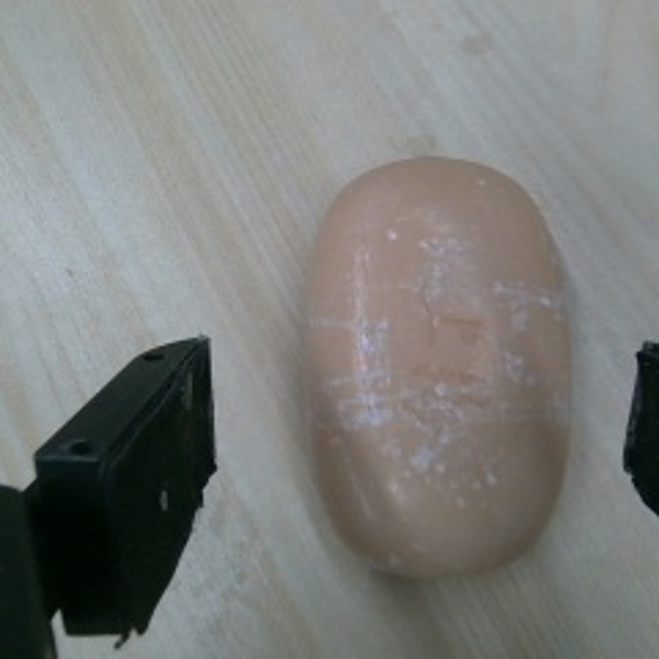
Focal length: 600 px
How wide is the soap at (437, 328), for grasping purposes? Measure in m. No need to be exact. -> 0.06 meters, roughly.
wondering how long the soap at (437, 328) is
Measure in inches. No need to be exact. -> I'd say 4 inches.
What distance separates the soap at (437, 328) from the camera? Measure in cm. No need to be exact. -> It's 12 centimeters away.
